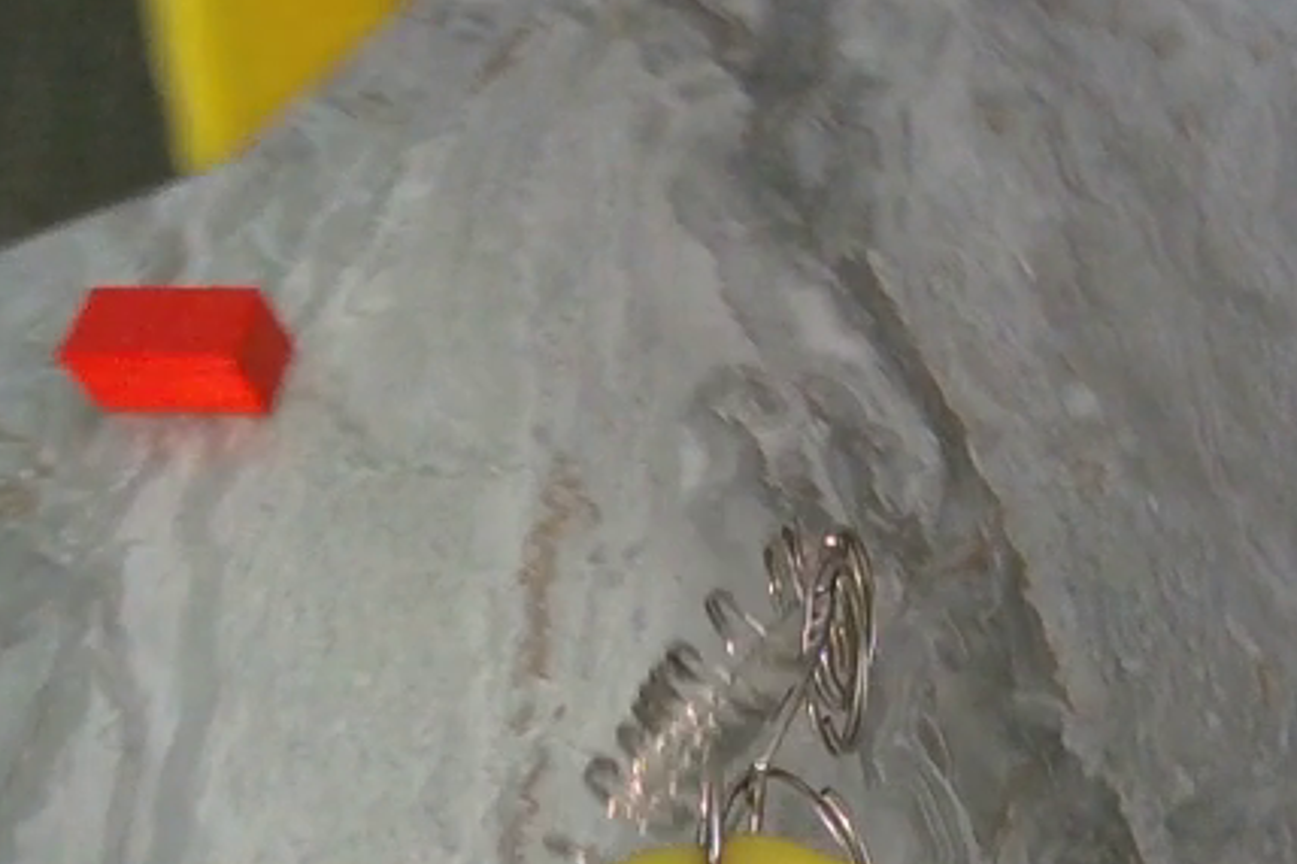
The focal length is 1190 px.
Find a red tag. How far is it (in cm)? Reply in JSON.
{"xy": [171, 350], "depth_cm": 35.8}
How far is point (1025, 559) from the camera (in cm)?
32.1
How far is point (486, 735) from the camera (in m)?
0.310
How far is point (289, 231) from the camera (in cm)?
42.4
